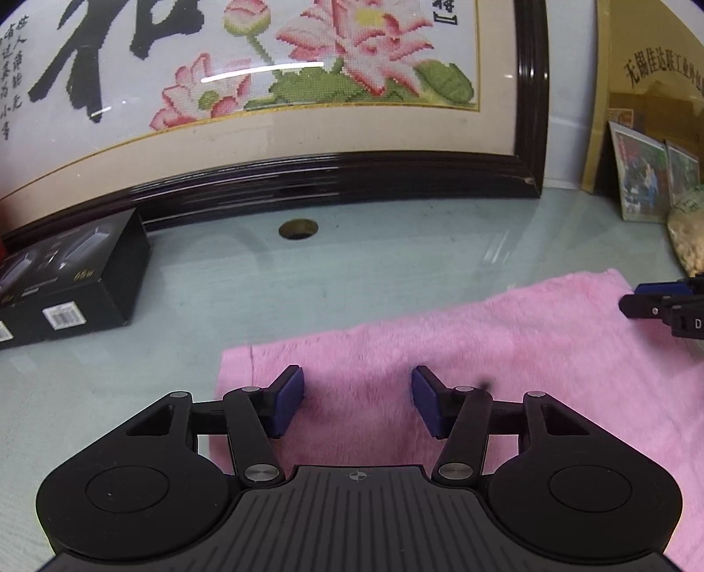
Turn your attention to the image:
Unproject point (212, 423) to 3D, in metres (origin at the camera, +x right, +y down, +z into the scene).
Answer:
(-0.045, 0.039, 0.089)

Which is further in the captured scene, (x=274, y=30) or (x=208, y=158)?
(x=208, y=158)

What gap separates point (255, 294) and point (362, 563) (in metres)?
0.21

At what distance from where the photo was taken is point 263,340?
0.20m

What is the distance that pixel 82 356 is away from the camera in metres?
0.18

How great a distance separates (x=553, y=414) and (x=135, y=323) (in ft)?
0.84

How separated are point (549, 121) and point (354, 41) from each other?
0.30m

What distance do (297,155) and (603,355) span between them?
0.996 feet

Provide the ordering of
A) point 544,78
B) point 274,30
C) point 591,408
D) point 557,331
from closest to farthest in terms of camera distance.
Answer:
point 591,408 < point 557,331 < point 274,30 < point 544,78

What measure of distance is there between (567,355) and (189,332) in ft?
0.81

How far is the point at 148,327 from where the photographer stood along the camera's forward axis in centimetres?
20.2

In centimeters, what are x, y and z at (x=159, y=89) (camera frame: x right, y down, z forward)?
(-19.1, -19.9, 22.2)

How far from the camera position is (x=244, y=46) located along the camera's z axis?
8.70 inches

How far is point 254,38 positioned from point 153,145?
0.464 feet

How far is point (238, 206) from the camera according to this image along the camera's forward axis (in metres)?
0.30

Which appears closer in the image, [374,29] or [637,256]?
[374,29]

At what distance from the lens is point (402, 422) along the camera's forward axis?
0.15 meters

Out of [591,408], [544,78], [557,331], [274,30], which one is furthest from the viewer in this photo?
[544,78]

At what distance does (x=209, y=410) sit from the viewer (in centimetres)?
9.0

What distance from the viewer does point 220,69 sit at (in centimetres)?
22.8

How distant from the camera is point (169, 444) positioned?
0.06 metres

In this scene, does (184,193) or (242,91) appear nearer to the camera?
(242,91)

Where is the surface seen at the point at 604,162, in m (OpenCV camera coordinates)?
(0.357, -0.198, 0.350)
